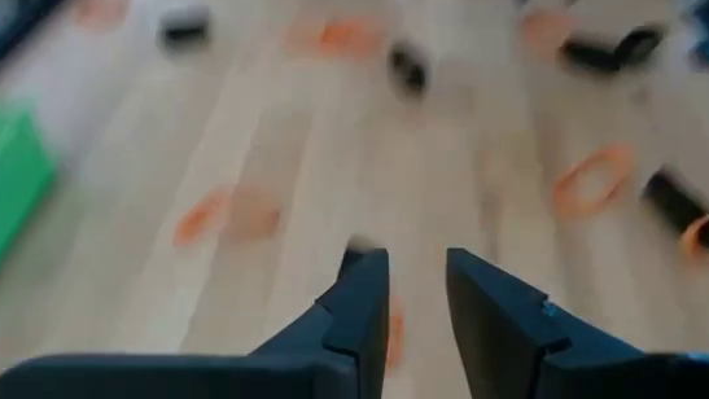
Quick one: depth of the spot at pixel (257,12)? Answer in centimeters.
Relative to the camera, the spot at pixel (257,12) sits at a depth of 48.9 cm.
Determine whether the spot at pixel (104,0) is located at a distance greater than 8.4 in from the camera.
yep
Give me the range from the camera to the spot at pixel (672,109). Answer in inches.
Relative to the camera, the spot at pixel (672,109) sits at a depth of 13.5 in.
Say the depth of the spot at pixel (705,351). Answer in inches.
The spot at pixel (705,351) has a depth from the camera of 9.0 in.
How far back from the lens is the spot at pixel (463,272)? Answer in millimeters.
From the lens, the spot at pixel (463,272) is about 88 mm away.
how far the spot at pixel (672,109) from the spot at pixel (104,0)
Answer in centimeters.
In the real scene, the spot at pixel (672,109) and the spot at pixel (104,0) are separated by 63.6 cm, point to point.
